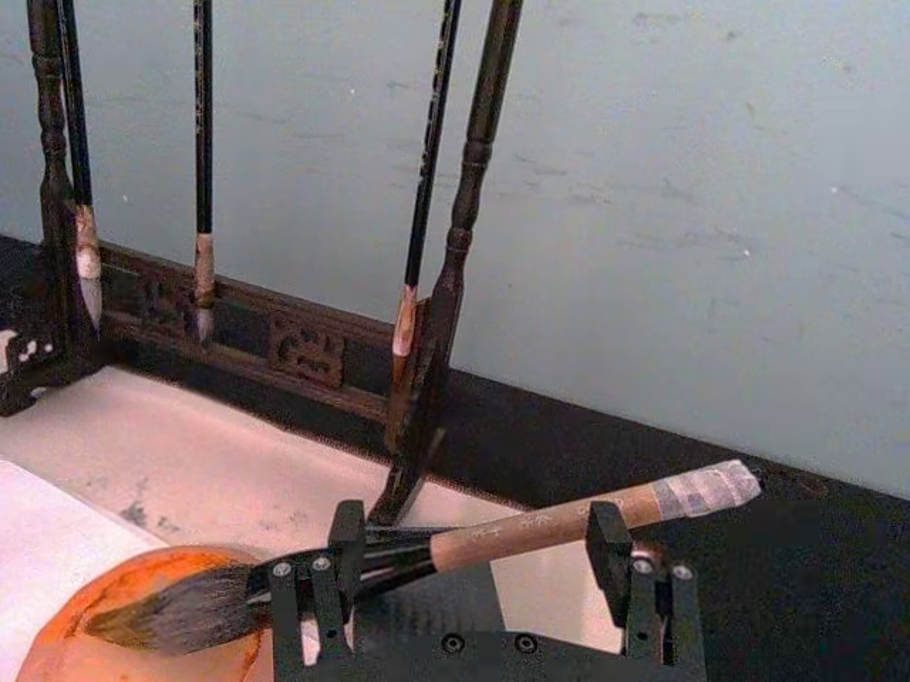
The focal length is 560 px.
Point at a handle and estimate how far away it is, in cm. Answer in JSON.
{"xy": [713, 489], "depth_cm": 18.5}
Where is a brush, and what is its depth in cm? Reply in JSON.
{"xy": [219, 604], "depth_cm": 20.8}
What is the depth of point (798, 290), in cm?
39.5
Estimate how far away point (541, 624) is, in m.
0.274
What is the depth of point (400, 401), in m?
0.303
